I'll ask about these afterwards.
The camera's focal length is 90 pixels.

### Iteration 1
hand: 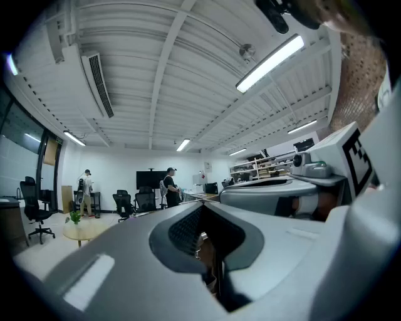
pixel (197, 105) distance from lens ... 2.35 m
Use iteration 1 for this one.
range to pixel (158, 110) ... 2.25 m

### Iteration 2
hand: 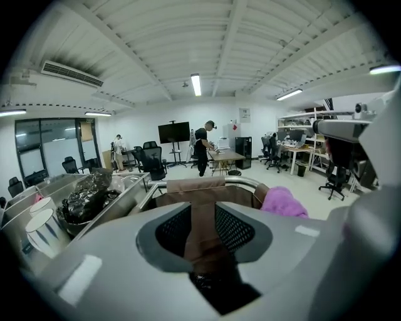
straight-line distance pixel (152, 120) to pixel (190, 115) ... 1.55 m
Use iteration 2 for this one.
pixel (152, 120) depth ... 3.49 m
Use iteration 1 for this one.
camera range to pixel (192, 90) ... 1.90 m
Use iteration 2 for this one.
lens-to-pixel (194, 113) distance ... 3.52 m
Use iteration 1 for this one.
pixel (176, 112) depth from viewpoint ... 2.40 m
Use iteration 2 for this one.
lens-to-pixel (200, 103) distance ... 3.47 m
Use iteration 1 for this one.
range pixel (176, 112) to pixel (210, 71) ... 1.33 m
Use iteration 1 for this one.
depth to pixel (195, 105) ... 2.32 m
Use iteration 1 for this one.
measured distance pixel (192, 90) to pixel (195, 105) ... 0.45 m
